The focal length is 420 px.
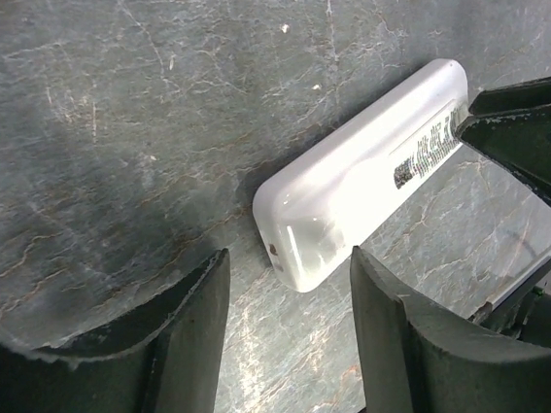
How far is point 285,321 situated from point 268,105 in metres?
0.095

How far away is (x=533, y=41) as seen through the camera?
0.924ft

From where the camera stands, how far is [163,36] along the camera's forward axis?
0.386 ft

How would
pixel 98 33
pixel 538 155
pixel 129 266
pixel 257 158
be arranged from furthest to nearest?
pixel 538 155 → pixel 257 158 → pixel 129 266 → pixel 98 33

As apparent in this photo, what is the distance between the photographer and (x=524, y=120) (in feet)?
0.544

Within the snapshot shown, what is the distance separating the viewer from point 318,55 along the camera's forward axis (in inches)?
6.17

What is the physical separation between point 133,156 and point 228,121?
0.034 m

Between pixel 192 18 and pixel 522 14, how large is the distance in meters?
0.240

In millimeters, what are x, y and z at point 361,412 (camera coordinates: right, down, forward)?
(54, 129, 258)

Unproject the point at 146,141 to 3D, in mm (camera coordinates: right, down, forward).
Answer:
(-37, -19, 123)

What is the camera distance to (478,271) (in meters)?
0.330

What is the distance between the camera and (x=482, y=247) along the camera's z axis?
32.0 cm

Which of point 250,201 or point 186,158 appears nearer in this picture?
point 186,158

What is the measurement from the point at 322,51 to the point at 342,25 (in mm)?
14

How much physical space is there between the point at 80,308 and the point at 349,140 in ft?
0.351

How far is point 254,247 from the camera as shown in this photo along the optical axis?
162 millimetres

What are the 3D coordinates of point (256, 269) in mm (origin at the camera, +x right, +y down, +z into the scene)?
(-7, 25, 166)

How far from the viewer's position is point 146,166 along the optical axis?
12.5 cm

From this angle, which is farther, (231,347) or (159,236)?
(231,347)

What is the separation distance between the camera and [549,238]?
45.2cm

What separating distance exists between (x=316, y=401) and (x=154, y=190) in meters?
0.154

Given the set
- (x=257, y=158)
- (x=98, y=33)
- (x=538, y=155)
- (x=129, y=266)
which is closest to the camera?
(x=98, y=33)

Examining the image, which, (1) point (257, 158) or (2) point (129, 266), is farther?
(1) point (257, 158)
